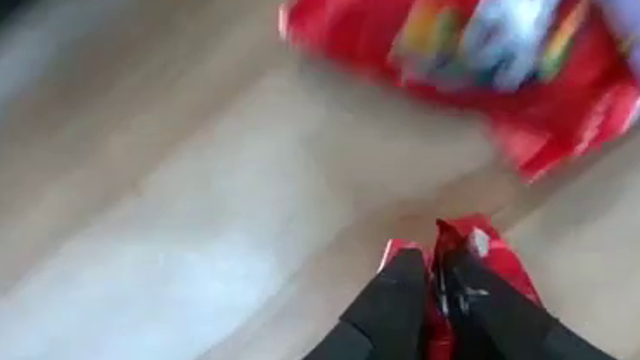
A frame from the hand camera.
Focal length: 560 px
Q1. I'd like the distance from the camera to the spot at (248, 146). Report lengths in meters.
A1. 0.117

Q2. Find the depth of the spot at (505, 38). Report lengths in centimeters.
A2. 9.6

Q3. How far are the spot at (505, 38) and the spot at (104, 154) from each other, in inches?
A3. 3.2

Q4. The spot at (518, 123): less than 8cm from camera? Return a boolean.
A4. False

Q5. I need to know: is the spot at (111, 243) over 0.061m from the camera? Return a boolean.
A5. True

